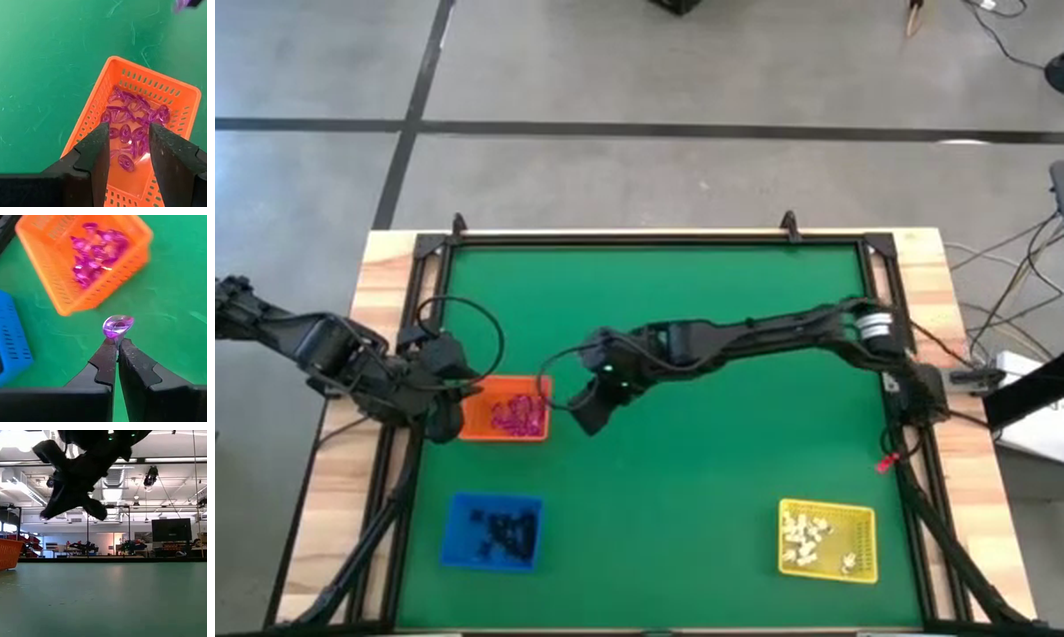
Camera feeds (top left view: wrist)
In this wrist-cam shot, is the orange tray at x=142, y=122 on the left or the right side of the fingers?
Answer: right
